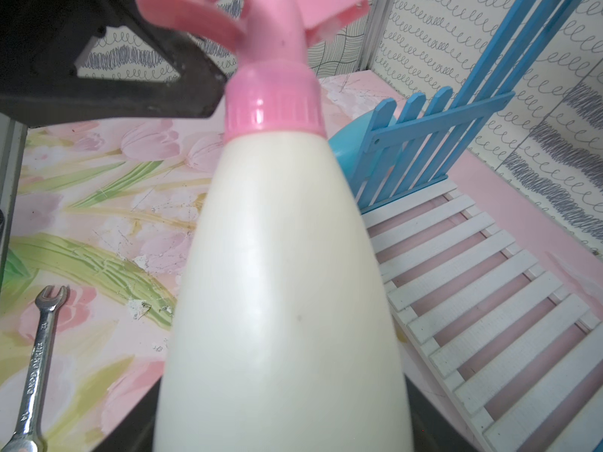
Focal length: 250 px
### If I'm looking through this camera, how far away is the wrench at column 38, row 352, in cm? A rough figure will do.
~21 cm

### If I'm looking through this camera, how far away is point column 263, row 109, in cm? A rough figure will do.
~7 cm

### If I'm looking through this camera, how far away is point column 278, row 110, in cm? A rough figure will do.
~7 cm

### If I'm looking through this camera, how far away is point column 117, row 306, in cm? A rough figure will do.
~25 cm

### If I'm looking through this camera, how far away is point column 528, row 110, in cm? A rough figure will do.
~43 cm

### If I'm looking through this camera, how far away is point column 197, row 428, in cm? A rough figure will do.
~5 cm

